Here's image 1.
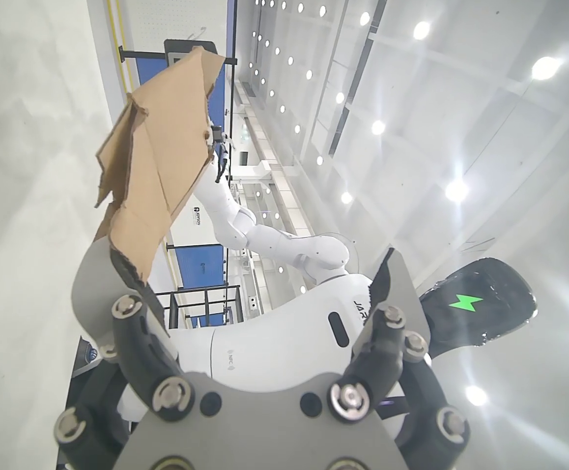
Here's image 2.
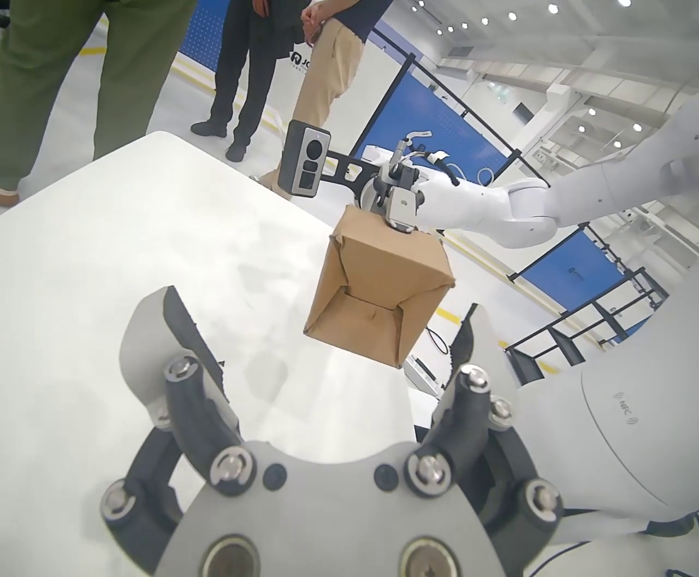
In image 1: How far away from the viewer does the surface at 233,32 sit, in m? 2.315
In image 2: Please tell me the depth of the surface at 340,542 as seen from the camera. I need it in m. 0.047
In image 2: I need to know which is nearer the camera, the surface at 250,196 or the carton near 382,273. carton near 382,273
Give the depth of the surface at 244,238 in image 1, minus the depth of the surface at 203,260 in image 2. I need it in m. 0.283
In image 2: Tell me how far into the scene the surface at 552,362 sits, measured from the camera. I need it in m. 2.586
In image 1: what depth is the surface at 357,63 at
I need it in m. 4.650
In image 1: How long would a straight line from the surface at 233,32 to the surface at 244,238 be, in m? 2.692
